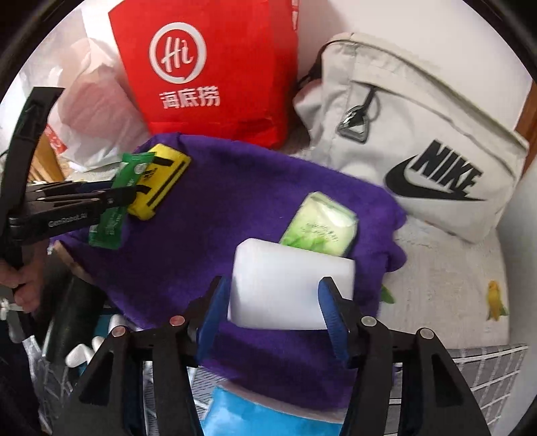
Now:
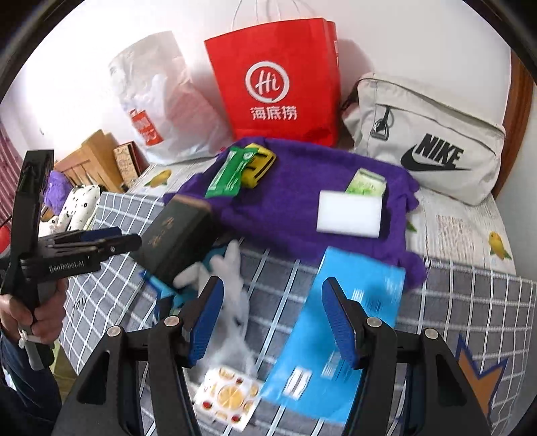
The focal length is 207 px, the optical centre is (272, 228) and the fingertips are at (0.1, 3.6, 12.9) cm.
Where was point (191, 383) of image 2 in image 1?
out of view
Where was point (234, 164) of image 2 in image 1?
[121, 185]
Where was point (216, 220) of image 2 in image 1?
[93, 284]
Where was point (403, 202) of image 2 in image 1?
[382, 261]
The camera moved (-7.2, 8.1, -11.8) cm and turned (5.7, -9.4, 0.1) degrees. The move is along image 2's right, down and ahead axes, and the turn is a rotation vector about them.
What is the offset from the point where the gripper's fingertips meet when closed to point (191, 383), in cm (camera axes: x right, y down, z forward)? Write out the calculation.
In image 1: out of view, so can't triangulate
Depth by eye ≈ 16.5 cm
Right of the camera ≈ -8.8 cm
Down from the camera ≈ 16.9 cm
From the fingertips = (right, down, depth) − fingertips = (-8.8, 16.9, 16.5) − (0.1, 3.6, 12.9) = (-8.9, 13.3, 3.6) cm
Between the fingers? no
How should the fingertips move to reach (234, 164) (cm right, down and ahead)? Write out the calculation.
In image 1: (121, 185)
Lens distortion: too large to triangulate
Depth by eye ≈ 33.2 cm
Right of the camera ≈ -6.4 cm
Down from the camera ≈ -10.8 cm
From the fingertips = (right, down, depth) − fingertips = (-6.4, -10.8, 33.2) − (0.1, 3.6, 12.9) = (-6.5, -14.4, 20.3) cm
Between the fingers? no
